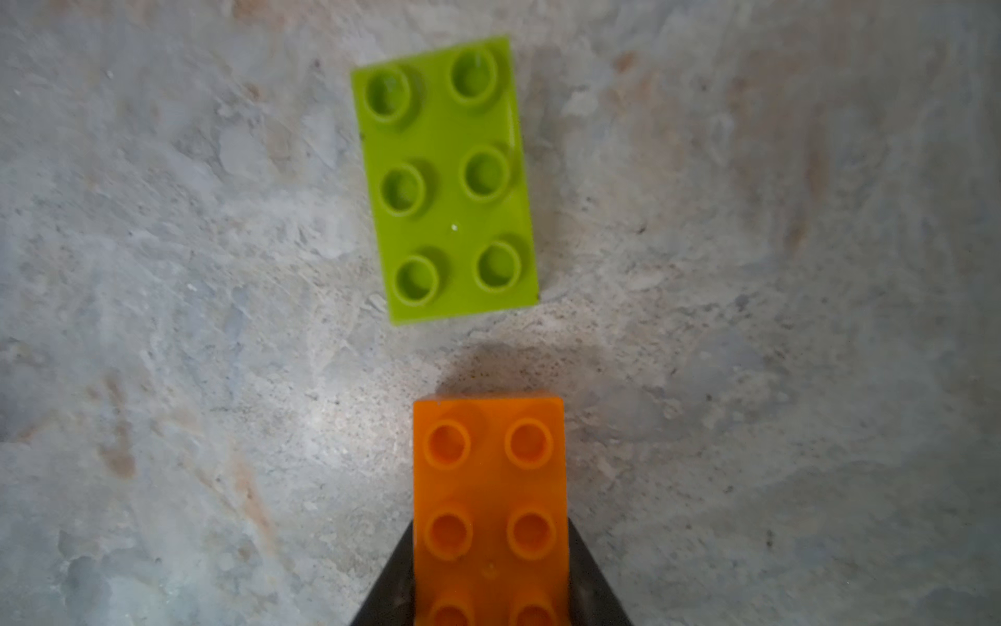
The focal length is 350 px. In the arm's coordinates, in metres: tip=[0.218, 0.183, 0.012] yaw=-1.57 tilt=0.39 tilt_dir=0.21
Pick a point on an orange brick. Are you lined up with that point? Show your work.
Orange brick: at (488, 466)
Spot straight below the gripper: (487, 531)
Gap right in the image ≈ 0.001 m
Gap up in the image ≈ 0.026 m
Image right, in the arm's axes = (cos(yaw), sin(yaw)) = (cos(-1.57), sin(-1.57)) = (0.001, -1.000)
Image up, in the arm's axes = (-sin(yaw), cos(yaw)) = (1.000, 0.001)
Move = gap right * image right + gap up * image up = 0.001 * (0.001, -1.000) + 0.026 * (1.000, 0.001) = (0.026, -0.001) m
New position = tip + move = (0.218, 0.183) + (0.026, -0.001) = (0.244, 0.182) m
Length of the move = sqrt(0.026^2 + (-0.001)^2) = 0.026 m
Lined up (within 0.02 m)? 0.026 >= 0.02, so no
